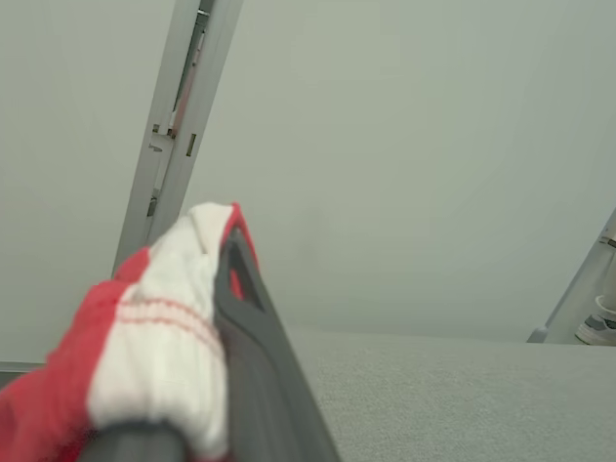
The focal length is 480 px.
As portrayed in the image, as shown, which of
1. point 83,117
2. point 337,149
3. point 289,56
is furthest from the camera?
point 337,149

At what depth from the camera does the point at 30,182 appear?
58.7cm

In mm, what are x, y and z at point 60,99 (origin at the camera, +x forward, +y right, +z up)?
(561, -317, 171)

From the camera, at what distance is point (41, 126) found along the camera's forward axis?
1.853ft

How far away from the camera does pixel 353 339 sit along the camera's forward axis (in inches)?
23.82

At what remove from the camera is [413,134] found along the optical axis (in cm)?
84.1

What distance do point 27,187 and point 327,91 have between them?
0.46m

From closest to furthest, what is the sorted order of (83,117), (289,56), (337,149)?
(83,117)
(289,56)
(337,149)

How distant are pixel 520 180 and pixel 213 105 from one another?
622mm

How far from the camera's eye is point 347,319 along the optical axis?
0.97 meters

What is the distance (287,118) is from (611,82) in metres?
0.63

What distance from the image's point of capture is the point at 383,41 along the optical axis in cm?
73.7

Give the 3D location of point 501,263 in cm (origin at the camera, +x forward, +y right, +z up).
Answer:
(108.8, 38.0, -6.2)

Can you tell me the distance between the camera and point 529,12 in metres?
0.83

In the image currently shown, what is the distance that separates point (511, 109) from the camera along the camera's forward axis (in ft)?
2.98

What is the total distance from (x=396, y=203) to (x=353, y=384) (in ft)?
1.50

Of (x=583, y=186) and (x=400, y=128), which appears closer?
(x=400, y=128)

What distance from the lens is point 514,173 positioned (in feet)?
3.23

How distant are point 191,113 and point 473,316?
77.2 centimetres

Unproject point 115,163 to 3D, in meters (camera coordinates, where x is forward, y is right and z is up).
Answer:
(0.634, -0.267, 0.094)

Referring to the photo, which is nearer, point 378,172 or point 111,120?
point 111,120

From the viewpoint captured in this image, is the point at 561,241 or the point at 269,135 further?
the point at 561,241

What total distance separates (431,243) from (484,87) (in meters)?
0.29
